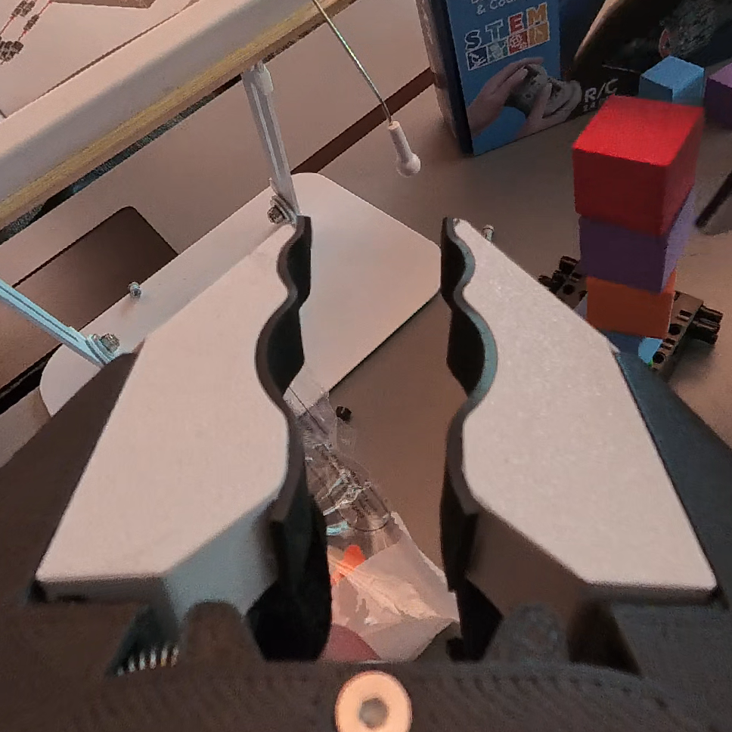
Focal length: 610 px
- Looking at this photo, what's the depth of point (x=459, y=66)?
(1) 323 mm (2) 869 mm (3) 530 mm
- (1) 323 mm
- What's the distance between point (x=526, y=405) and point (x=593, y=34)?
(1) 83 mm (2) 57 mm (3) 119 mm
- (3) 119 mm
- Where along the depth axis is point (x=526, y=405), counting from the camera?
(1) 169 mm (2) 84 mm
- (2) 84 mm
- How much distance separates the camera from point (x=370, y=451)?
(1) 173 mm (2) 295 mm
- (2) 295 mm
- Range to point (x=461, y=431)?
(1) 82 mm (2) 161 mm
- (1) 82 mm
